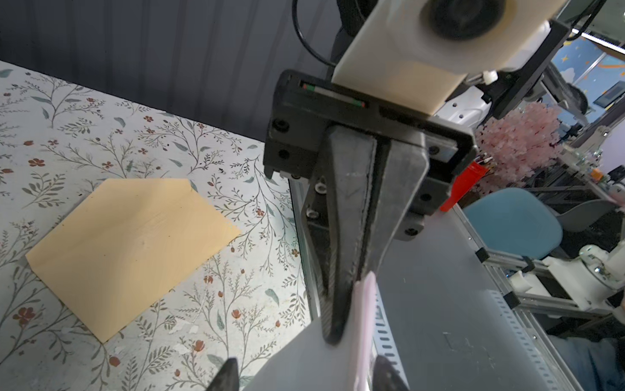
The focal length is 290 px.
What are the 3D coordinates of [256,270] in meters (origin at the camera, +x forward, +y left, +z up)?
(0.419, 0.084, -0.104)

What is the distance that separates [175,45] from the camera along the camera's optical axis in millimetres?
548

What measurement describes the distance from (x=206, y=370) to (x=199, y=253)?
146 mm

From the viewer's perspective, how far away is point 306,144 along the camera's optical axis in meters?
0.141

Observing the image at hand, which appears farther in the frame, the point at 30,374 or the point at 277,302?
the point at 277,302

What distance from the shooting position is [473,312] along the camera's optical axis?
58.5cm

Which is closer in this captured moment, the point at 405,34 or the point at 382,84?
the point at 405,34

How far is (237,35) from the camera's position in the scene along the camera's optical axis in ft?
1.817

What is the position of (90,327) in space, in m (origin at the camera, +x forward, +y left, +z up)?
(0.280, 0.226, -0.126)

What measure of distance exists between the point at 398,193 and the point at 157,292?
0.324 metres

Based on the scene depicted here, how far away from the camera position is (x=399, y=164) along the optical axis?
0.129 meters

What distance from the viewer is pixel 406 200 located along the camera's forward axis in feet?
0.413

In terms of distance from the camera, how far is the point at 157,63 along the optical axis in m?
0.562

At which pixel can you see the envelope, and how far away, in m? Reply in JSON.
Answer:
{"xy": [133, 253], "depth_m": 0.353}

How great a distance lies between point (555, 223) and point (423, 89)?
1.509 metres

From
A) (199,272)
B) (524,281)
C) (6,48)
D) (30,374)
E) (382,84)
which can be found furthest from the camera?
(524,281)

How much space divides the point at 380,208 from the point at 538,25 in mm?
70

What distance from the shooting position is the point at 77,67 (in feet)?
1.787
